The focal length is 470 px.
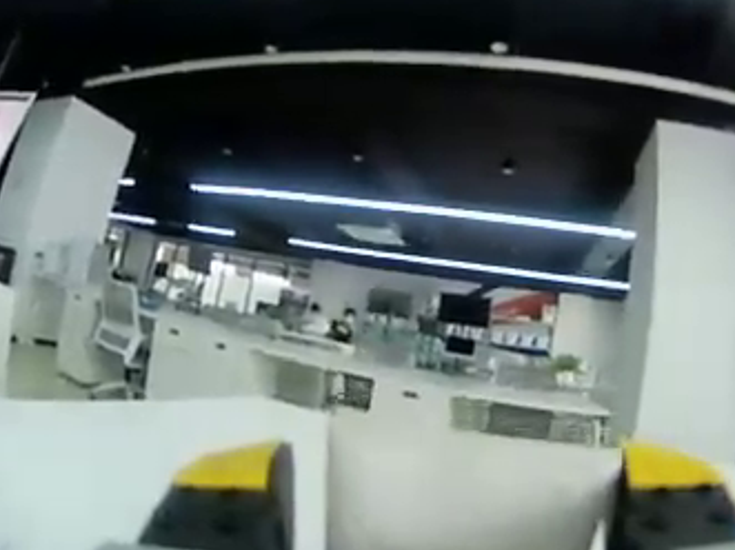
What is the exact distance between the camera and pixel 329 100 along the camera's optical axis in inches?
132.53

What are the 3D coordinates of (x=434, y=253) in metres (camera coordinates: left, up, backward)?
(-0.662, 0.210, -4.609)

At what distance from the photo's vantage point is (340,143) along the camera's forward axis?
3.903 meters

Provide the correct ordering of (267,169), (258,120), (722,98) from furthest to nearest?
(267,169) > (258,120) > (722,98)

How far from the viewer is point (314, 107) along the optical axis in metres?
3.487

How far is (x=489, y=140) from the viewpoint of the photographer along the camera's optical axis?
10.901ft

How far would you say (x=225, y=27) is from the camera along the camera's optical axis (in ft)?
9.034

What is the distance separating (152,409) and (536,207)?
12.943 feet

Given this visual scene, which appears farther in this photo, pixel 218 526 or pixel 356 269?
pixel 356 269

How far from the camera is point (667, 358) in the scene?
2.263 m

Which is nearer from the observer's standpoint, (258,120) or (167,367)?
(167,367)

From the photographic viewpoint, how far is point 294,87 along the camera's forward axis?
330.0 cm

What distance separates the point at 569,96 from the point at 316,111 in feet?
6.382

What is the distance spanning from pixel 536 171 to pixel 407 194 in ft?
4.364

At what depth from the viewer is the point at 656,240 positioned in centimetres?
248.9

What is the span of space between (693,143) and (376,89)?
2.281 meters

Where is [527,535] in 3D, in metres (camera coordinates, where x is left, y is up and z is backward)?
(-0.032, -0.057, -0.084)

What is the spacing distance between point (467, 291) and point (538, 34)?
2.832 meters

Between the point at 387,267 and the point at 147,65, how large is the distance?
301.0 cm

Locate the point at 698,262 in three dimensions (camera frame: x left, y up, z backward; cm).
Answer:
(-204.4, 5.2, -237.2)

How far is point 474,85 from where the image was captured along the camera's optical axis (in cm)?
280.3

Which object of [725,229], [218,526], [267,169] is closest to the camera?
[218,526]

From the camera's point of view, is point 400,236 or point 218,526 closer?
point 218,526
